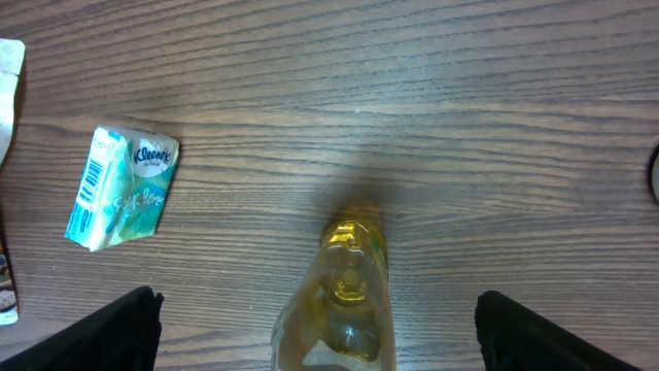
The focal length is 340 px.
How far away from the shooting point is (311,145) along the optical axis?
229mm

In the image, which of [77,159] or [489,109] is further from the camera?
[77,159]

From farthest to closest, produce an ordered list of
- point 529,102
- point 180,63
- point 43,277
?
point 43,277, point 180,63, point 529,102

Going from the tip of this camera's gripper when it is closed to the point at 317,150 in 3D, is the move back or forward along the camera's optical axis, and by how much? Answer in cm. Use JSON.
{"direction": "forward", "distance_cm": 13.4}

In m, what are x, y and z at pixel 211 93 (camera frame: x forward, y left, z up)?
(0.235, 0.081, 0.064)

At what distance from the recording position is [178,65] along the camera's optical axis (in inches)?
9.29

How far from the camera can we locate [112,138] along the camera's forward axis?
189mm

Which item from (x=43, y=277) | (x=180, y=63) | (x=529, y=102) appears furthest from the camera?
(x=43, y=277)

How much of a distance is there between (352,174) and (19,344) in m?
0.311

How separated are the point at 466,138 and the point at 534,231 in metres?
0.074

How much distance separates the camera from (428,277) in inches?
8.90

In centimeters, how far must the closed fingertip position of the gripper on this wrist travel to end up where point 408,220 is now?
14.1

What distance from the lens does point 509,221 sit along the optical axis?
0.708 ft

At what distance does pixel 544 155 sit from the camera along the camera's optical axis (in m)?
0.209

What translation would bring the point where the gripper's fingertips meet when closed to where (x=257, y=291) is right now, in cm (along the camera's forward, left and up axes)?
(14.9, 5.0, -4.4)

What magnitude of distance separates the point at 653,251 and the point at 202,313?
0.306 meters

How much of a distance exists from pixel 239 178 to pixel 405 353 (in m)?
0.170

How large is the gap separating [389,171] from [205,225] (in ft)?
0.453

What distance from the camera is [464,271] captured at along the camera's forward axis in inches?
8.76

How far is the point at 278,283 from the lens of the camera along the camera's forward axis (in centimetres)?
24.1

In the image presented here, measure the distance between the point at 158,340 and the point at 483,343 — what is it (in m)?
0.089

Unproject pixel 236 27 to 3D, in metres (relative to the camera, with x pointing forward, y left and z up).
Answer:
(0.228, 0.062, 0.107)

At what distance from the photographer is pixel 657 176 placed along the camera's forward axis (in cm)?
19.7

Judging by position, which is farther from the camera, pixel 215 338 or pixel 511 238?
pixel 215 338

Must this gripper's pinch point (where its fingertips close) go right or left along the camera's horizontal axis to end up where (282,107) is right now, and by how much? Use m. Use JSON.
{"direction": "left", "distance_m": 0.030}

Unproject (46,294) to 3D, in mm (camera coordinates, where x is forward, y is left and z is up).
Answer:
(268, 227, -90)

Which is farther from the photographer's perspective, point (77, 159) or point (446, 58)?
point (77, 159)
